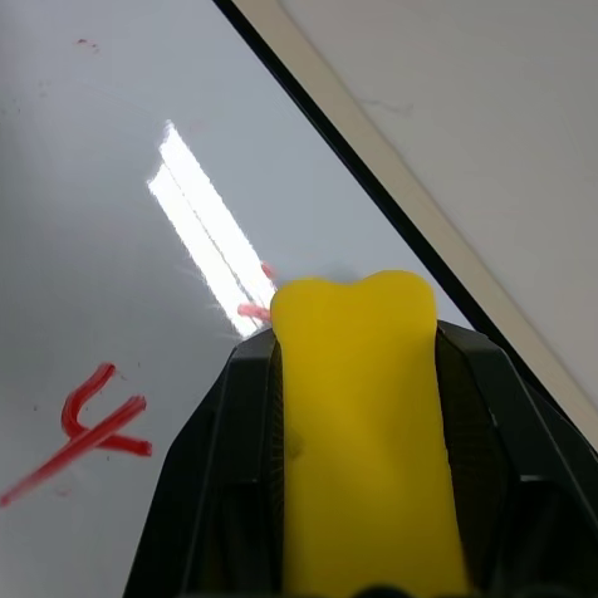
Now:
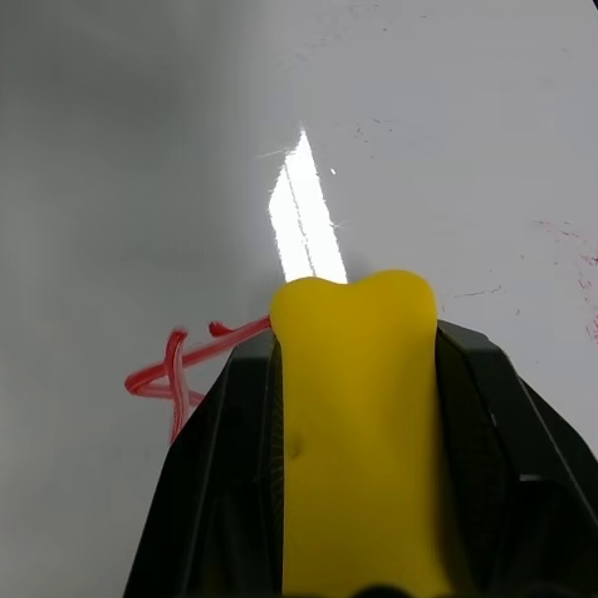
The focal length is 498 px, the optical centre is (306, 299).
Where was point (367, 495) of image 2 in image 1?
moved
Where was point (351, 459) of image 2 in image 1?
moved
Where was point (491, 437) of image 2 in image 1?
on the gripper
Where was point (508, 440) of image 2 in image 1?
on the gripper
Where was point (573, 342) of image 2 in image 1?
hidden
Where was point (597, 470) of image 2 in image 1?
on the gripper
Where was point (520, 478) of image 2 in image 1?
on the gripper
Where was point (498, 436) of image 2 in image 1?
on the gripper
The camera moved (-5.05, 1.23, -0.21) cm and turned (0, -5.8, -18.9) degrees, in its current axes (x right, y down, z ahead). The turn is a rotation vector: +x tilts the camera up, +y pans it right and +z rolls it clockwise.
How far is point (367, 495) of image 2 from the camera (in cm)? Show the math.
Same point in image 1: it moved, so can't triangulate
Depth: about 7.9 cm
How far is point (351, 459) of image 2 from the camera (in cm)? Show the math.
Same point in image 1: it moved, so can't triangulate
Depth: about 8.1 cm
